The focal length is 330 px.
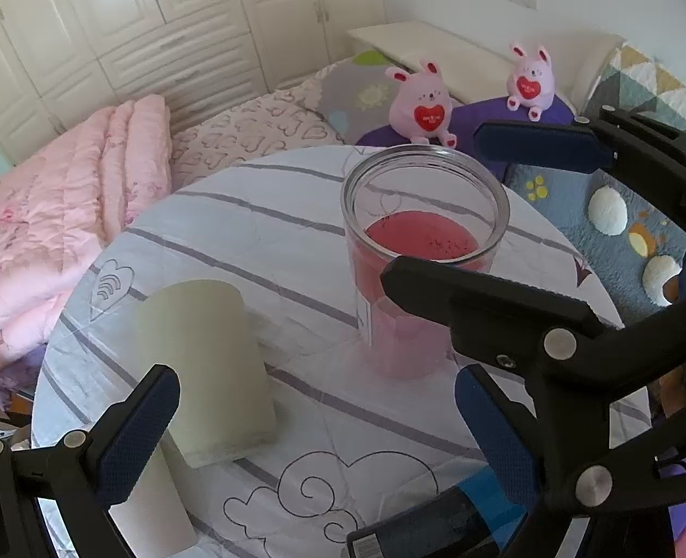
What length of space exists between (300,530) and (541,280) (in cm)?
25.2

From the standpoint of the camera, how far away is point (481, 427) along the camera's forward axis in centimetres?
9.1

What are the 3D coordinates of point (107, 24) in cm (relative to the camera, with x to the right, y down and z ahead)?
(-109.8, -123.0, 94.5)

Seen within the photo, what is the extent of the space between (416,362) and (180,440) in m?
0.141

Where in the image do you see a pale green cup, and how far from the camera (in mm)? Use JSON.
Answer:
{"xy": [206, 365], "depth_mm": 168}

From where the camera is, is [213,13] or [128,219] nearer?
[128,219]

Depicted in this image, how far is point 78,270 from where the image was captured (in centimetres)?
56.5

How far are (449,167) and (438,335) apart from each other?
80 millimetres

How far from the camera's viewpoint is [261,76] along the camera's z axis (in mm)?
1556

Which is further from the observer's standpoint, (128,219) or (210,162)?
(210,162)

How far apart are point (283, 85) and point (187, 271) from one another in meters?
1.763

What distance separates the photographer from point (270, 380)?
222 mm

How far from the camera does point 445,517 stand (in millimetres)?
124

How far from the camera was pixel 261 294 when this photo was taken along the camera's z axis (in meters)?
0.258

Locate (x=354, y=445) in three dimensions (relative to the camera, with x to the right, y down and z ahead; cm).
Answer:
(0.9, 10.5, 19.3)

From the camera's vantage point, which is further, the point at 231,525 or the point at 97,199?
the point at 97,199

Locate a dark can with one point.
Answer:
(431,555)

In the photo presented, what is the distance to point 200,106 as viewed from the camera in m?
1.536

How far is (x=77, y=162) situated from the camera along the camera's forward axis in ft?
2.504
